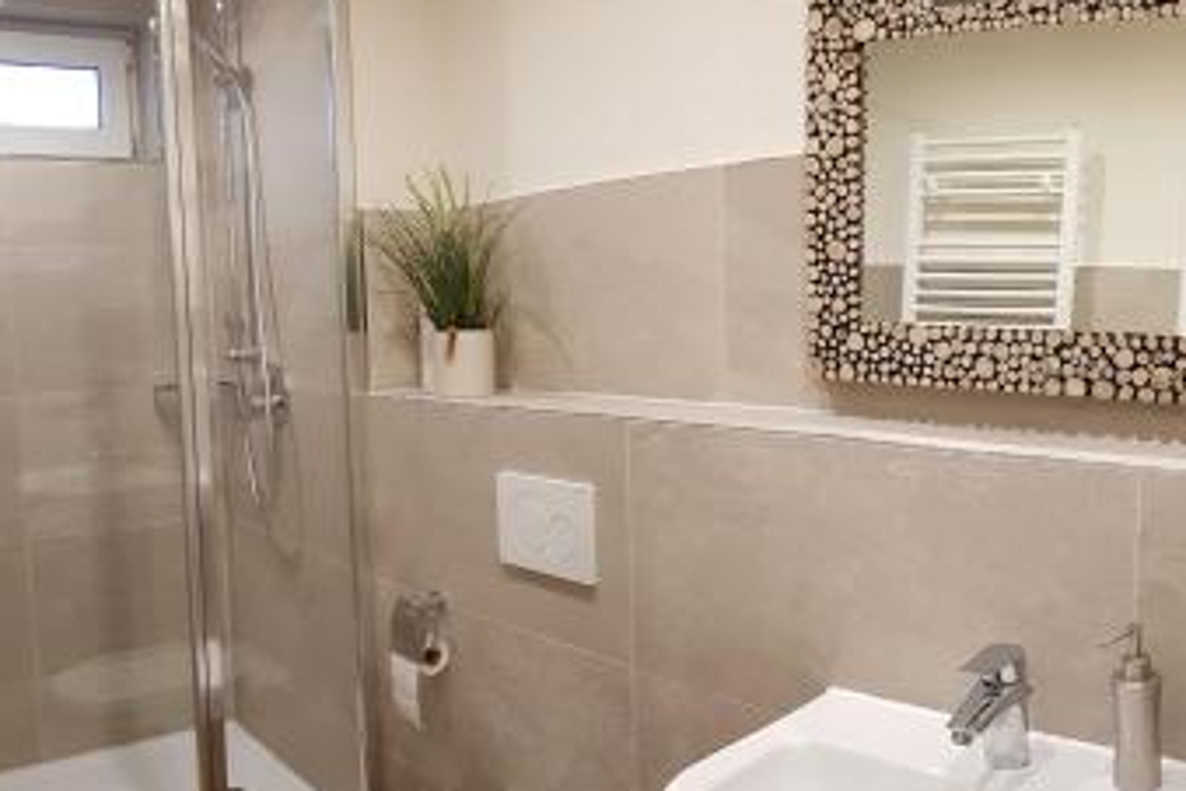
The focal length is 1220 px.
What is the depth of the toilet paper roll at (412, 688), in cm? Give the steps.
Edges: (445, 641), (407, 722)
Actual size ≈ 17.8 cm
Size in the image = √((445 − 407)² + (722 − 641)²) = 89 px
Distance from the camera = focal length × actual size ÷ size in the image = 1220 × 17.8 ÷ 89 = 244.0 cm
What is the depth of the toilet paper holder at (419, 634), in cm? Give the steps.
Edges: (429, 591), (429, 676)
Actual size ≈ 16.8 cm
Size in the image = 676 − 591 = 85 px
Distance from the camera = focal length × actual size ÷ size in the image = 1220 × 16.8 ÷ 85 = 241.1 cm
